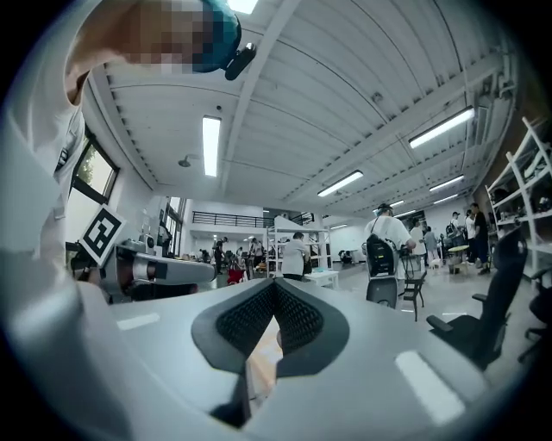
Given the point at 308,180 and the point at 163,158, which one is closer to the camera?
the point at 163,158

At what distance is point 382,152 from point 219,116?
296.5 centimetres

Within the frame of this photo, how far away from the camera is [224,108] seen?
4.279 feet

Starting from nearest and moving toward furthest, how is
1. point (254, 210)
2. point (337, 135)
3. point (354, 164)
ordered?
1. point (337, 135)
2. point (354, 164)
3. point (254, 210)

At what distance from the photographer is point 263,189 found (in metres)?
3.597

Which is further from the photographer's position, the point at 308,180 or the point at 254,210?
the point at 254,210

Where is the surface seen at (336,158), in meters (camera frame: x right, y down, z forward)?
(1.189, -1.176, 2.327)

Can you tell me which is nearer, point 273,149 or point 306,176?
point 273,149

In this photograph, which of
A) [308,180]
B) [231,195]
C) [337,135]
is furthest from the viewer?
[231,195]

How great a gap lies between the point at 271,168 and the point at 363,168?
6.999 ft

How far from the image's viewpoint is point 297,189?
3624 mm

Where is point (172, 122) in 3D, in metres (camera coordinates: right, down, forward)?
(-1.505, -1.369, 1.336)

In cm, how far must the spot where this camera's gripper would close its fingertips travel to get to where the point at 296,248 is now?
251.1

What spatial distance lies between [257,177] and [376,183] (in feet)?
11.182

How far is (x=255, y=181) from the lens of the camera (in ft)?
10.404

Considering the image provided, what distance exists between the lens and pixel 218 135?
133.0 cm

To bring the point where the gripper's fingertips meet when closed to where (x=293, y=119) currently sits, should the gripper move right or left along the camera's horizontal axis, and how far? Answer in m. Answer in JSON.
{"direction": "right", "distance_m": 0.242}

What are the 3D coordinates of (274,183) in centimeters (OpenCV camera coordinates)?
(-4.7, -88.0, 327.2)

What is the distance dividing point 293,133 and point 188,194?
3.116m

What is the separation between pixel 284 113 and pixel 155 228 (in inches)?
150.29

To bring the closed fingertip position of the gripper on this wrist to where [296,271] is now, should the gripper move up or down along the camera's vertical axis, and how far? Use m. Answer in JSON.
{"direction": "down", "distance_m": 1.007}

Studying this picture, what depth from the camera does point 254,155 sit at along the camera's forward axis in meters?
2.265

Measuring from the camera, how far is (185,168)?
2.402m

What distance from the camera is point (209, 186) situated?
327.2cm

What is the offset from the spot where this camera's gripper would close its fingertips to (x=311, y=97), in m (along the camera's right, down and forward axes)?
(0.435, -1.509, 1.125)

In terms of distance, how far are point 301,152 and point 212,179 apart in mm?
2169

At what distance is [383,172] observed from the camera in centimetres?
270.2
